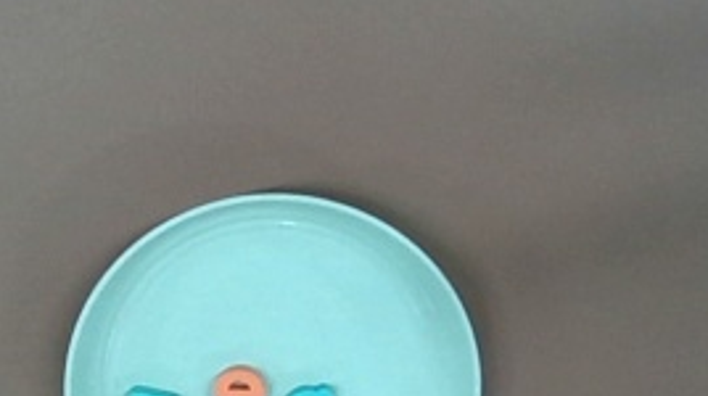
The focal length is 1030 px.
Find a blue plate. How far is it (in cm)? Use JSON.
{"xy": [273, 370], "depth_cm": 50.6}
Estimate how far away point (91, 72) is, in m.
0.46
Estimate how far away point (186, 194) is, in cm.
48.2
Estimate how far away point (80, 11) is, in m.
0.46
